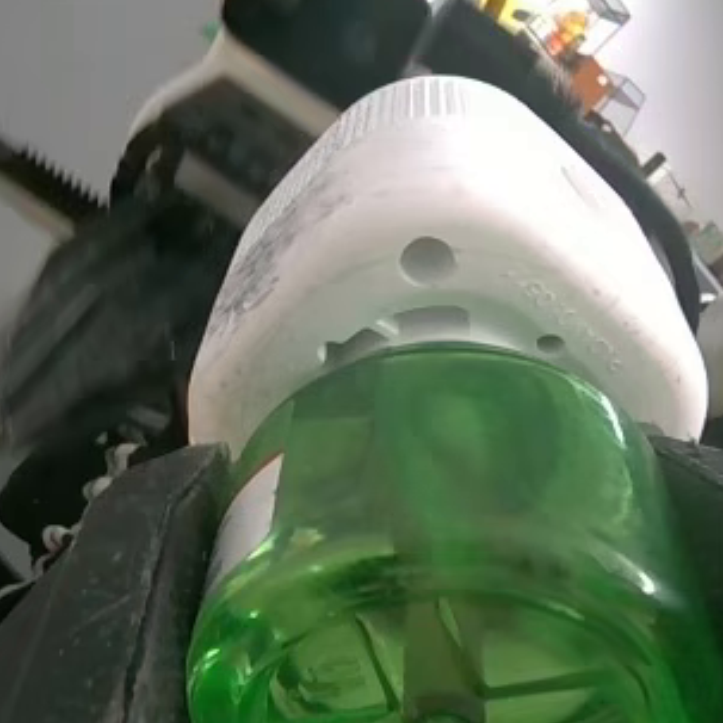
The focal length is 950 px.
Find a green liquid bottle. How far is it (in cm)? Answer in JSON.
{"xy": [459, 666], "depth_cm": 7.2}
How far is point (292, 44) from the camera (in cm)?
18.8
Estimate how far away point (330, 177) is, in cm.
10.7
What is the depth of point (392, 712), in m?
0.075
